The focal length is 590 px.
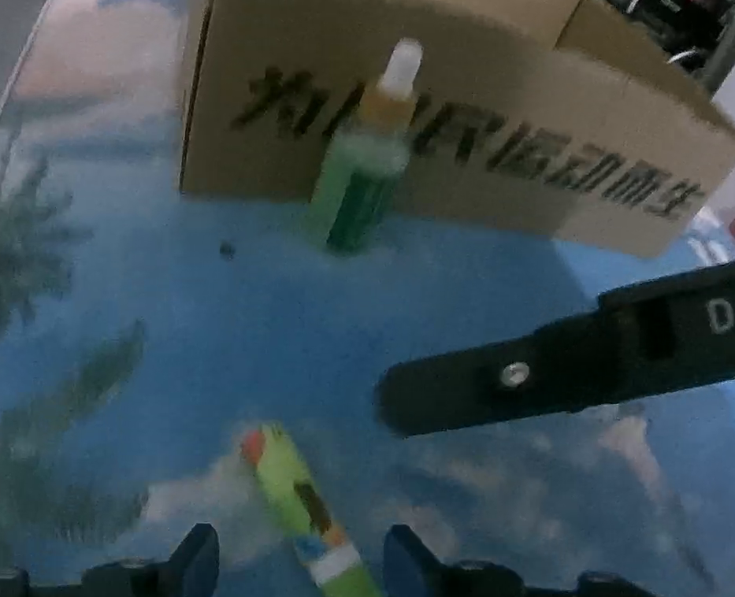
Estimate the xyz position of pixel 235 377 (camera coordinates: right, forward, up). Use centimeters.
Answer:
(-4.7, 20.6, -2.8)

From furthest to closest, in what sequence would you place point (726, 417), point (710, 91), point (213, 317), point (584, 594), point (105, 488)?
point (710, 91), point (726, 417), point (213, 317), point (105, 488), point (584, 594)

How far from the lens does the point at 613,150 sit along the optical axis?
0.286m

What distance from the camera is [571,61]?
0.237 metres

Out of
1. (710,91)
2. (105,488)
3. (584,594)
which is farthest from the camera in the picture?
(710,91)

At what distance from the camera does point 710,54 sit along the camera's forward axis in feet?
4.774

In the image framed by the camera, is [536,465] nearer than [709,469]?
Yes

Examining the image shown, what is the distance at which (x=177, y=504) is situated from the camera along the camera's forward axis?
0.168m

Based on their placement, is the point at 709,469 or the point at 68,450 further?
the point at 709,469

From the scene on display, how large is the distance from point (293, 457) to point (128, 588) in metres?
0.106

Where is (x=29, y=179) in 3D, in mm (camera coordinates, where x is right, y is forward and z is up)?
(-156, 241, 63)

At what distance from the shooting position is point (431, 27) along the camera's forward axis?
21.6cm

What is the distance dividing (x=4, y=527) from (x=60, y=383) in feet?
0.181

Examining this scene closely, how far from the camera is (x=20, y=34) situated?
1249 millimetres

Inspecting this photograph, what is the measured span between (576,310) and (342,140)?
0.157 metres

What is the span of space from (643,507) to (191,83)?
26.7 cm

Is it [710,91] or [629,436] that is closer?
[629,436]

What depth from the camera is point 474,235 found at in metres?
0.314

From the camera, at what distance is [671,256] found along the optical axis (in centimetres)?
39.8

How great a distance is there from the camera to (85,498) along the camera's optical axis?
6.21 inches

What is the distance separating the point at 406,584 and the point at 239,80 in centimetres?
19.4

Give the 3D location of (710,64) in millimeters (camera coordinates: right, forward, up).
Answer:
(1031, 1446, 738)

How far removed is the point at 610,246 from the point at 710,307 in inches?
10.58
